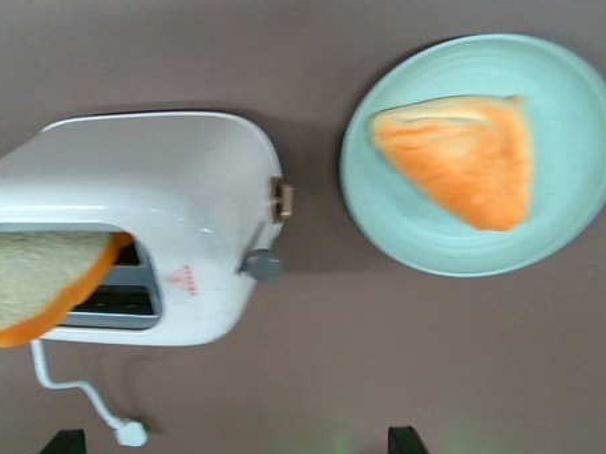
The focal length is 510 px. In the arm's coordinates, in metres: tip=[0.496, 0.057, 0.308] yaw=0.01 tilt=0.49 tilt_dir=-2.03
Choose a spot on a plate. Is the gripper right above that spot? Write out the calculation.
Plate: at (570, 105)
Spot straight below the gripper: (351, 113)
Offset right in the picture ≈ 0.159 m
Offset up in the picture ≈ 0.015 m
Picture right, in the arm's axes = (cos(yaw), sin(yaw)) = (cos(0.01), sin(0.01)) = (1.000, 0.010)
Picture up, in the arm's axes = (-sin(yaw), cos(yaw)) = (-0.010, 1.000)
Move = offset right × picture right + offset up × picture up = 0.159 × (1.000, 0.010) + 0.015 × (-0.010, 1.000) = (0.159, 0.017) m
Target = tip + move = (0.496, 0.057) + (0.159, 0.017) = (0.655, 0.074) m
Length of the move = √(0.159² + 0.017²) = 0.160 m
Lined up (within 0.02 m)? 0.160 ≥ 0.02, so no
